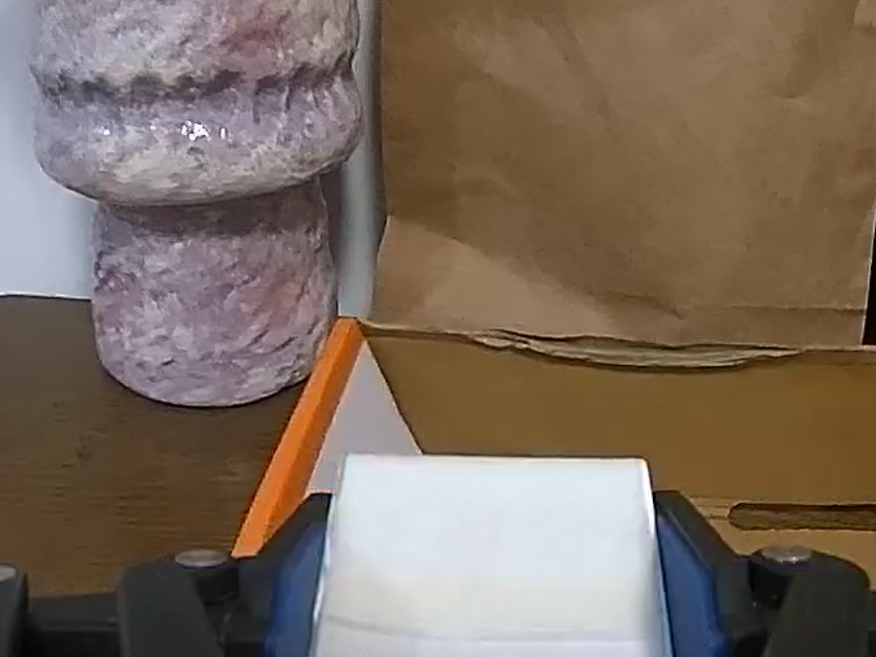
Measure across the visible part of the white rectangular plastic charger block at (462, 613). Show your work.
Actual span ≈ 4.3 cm
Endpoints: (317, 611), (665, 618)
Span in pixels = √((665 - 317)² + (618 - 611)²) = 348 px
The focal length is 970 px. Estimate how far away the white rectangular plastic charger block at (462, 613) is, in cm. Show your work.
Depth = focal length × actual span / span in pixels = 970 × 4.3 / 348 = 12.0 cm
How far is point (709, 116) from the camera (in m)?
0.354
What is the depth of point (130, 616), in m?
0.087
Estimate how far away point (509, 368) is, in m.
0.308
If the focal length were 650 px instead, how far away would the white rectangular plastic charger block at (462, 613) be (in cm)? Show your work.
Depth = focal length × actual span / span in pixels = 650 × 4.3 / 348 = 8.0 cm
